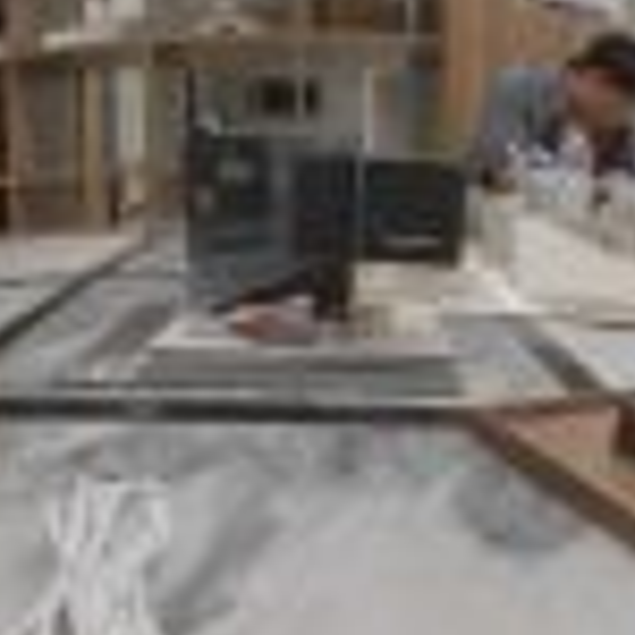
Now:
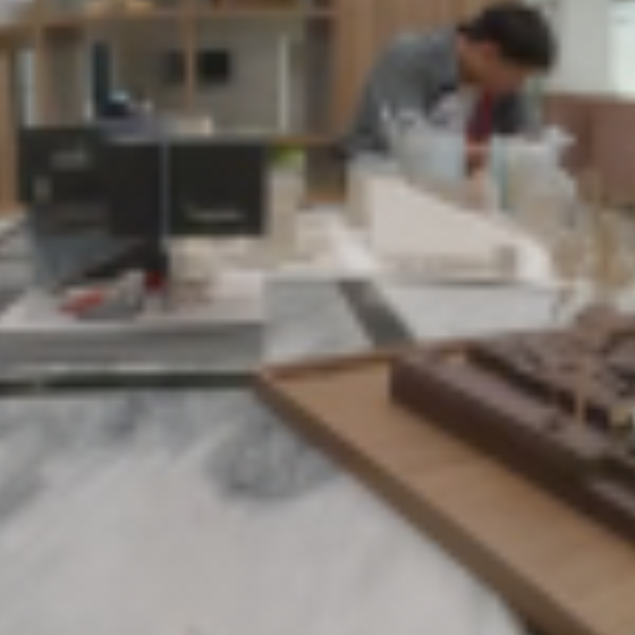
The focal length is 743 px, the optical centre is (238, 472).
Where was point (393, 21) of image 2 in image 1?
[503, 54]
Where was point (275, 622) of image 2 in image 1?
out of view
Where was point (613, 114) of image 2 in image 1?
out of view
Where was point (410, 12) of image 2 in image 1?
[520, 46]
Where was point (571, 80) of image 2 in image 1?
out of view
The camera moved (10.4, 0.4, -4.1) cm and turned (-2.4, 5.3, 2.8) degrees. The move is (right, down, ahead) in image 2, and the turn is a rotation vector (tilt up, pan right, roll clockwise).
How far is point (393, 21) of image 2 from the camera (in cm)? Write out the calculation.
In image 1: (503, 54)
Lens distortion: too large to triangulate
Depth by eye ≈ 224.5 cm
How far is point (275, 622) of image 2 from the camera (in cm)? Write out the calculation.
In image 1: out of view, so can't triangulate
Depth by eye ≈ 32.8 cm
